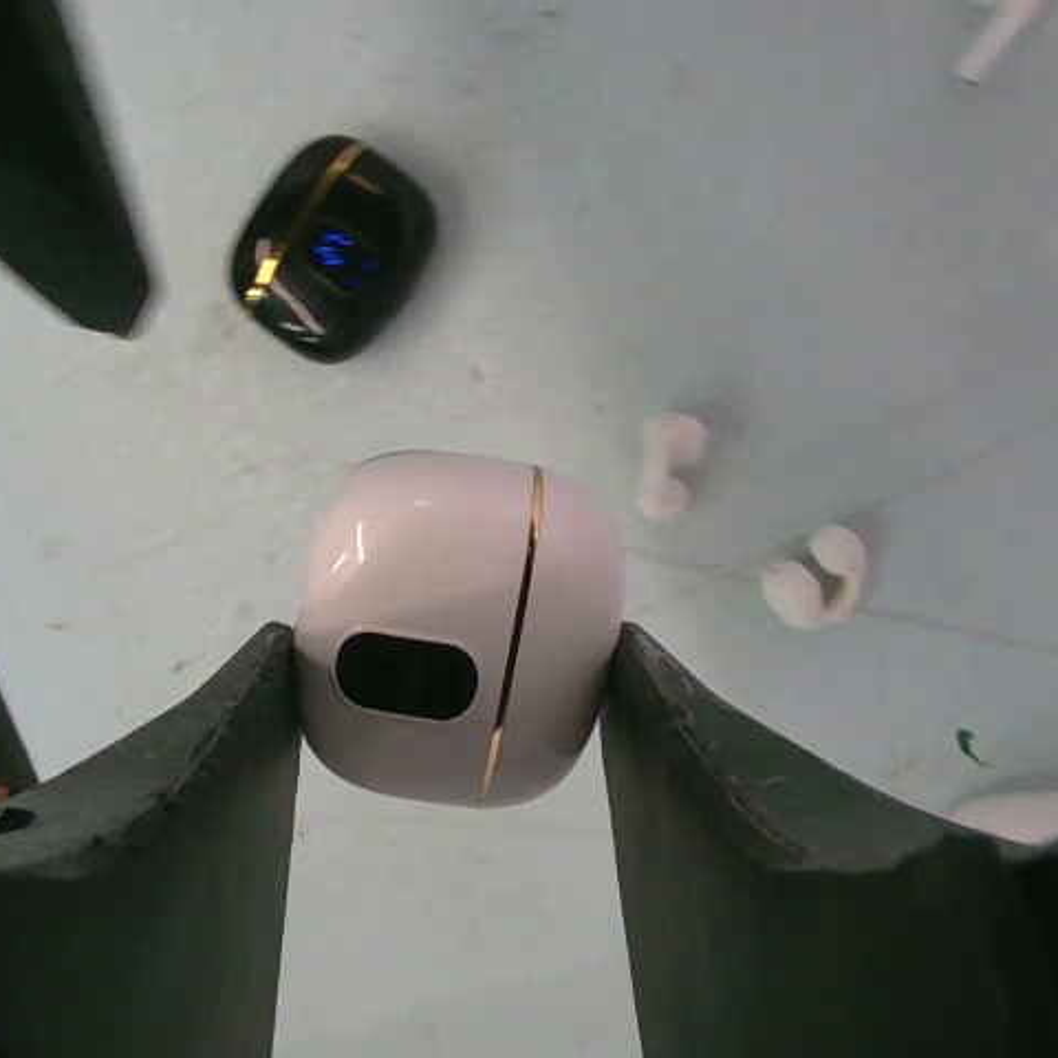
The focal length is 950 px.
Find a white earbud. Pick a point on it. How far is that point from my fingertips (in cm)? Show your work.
Where the fingertips would meet: at (453, 644), depth ~ 14.9 cm
White earbud: at (810, 596), depth ~ 23.7 cm
Ahead = object depth - fingertip depth = 23.7 - 14.9 = 8.8 cm
Right of the fingertips ~ 8.9 cm
Down from the fingertips ~ -0.1 cm
Total distance = sqrt(ahead**2 + right**2 + down**2) = sqrt(8.8**2 + 8.9**2 + (-0.1)**2) = 12.5 cm
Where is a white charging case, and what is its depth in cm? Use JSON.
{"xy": [466, 571], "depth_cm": 12.0}
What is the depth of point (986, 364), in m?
0.237
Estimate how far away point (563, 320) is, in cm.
25.0
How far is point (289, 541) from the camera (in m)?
0.265
